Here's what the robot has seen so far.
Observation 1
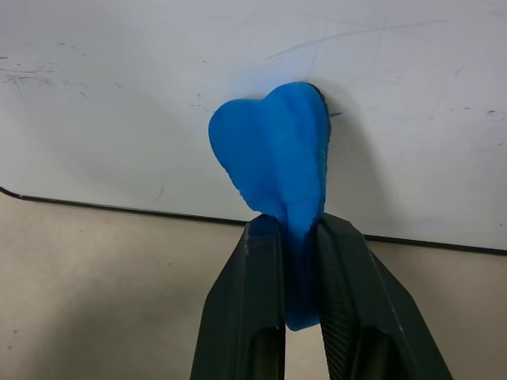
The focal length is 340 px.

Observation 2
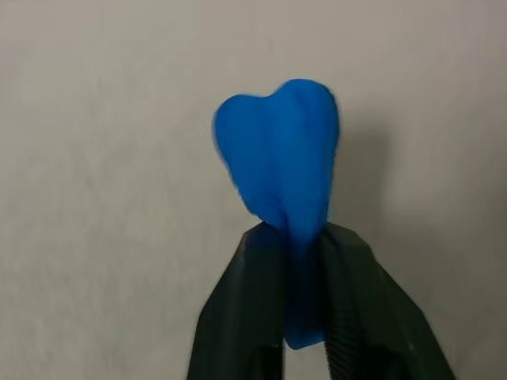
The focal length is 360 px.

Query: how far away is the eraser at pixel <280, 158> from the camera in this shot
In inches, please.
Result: ~3.7 in
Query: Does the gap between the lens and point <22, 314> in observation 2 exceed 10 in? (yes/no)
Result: no
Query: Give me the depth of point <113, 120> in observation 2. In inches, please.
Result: ~6.3 in
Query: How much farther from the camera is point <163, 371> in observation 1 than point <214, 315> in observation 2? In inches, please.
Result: 3.2 in
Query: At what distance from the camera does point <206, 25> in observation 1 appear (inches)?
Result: ~3.5 in
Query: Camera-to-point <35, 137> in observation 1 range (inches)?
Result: ~5.3 in
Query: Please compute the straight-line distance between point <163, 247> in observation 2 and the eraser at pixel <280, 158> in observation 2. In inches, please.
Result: ~2.7 in
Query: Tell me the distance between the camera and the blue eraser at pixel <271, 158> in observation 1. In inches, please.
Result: ~3.7 in
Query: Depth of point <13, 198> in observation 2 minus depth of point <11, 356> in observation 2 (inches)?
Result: ~0.9 in
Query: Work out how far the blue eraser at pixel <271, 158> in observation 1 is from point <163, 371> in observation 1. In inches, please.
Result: ~4.4 in
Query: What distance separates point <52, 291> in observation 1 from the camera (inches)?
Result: ~6.5 in
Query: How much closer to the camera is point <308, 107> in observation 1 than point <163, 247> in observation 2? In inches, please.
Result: 2.1 in
